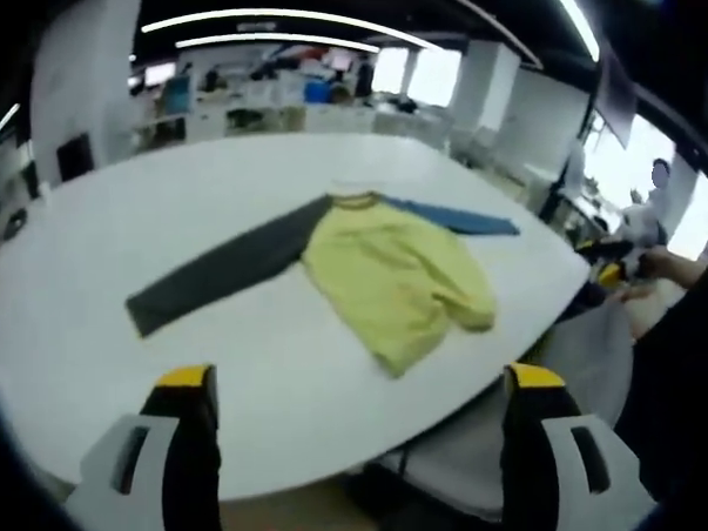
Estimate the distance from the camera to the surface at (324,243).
0.4 metres
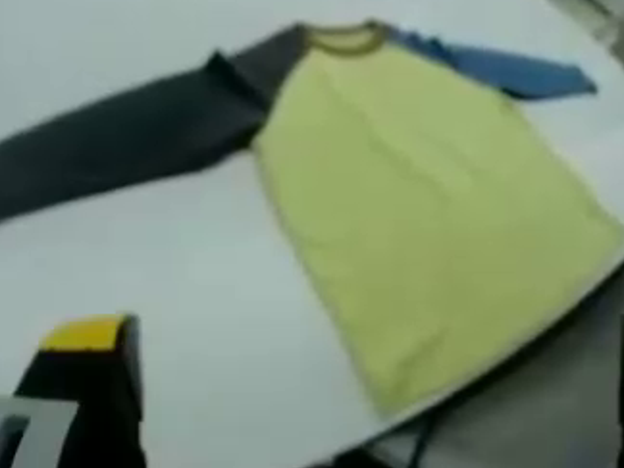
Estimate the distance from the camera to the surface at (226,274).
0.3 metres
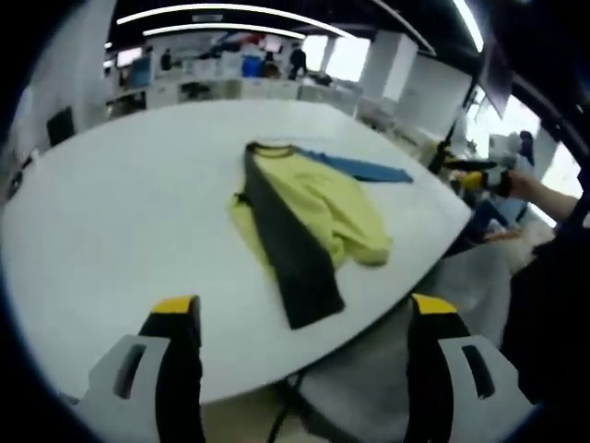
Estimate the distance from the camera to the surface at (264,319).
0.2 metres
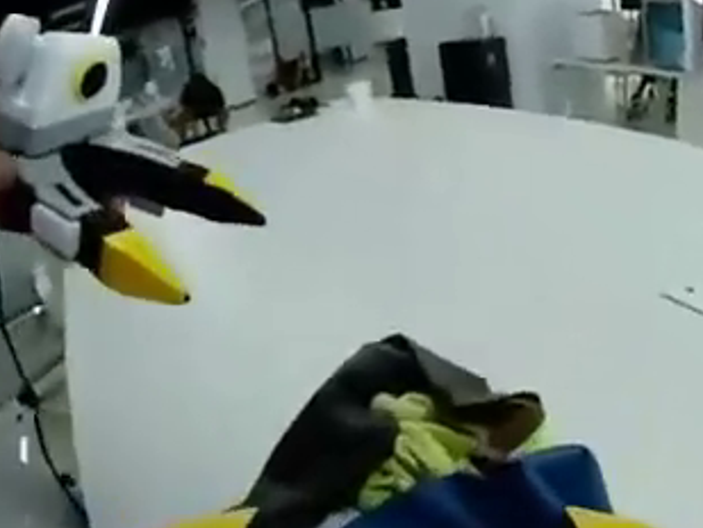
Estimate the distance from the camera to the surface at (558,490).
0.2 metres
